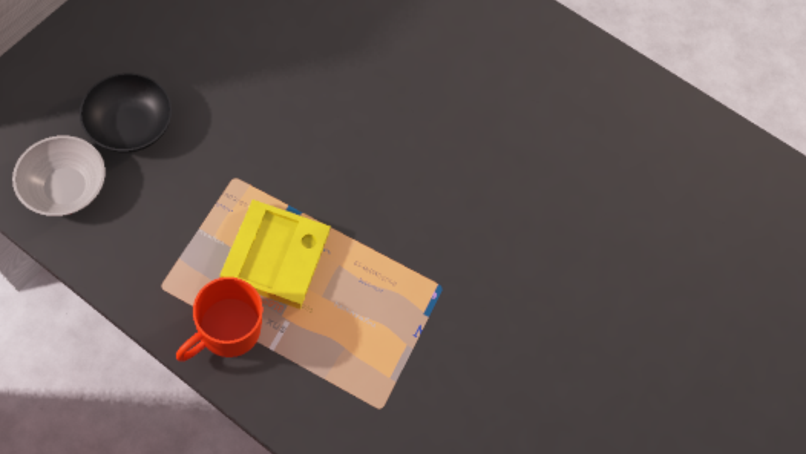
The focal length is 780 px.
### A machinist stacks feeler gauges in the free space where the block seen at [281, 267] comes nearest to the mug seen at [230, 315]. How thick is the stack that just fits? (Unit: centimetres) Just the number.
1.4

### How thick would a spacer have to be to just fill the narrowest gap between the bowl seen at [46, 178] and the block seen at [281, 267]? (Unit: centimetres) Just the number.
20.3

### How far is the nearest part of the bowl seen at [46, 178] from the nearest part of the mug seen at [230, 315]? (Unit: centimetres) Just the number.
21.7

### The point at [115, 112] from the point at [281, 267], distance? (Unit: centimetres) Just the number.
36.1

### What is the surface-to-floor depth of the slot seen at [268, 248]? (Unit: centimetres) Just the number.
0.9

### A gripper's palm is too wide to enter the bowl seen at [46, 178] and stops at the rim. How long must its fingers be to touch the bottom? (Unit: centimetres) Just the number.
3.5

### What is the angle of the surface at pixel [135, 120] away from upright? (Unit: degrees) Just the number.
90

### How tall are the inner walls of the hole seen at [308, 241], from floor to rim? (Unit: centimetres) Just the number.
0.9

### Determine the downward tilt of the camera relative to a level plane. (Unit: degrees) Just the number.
65

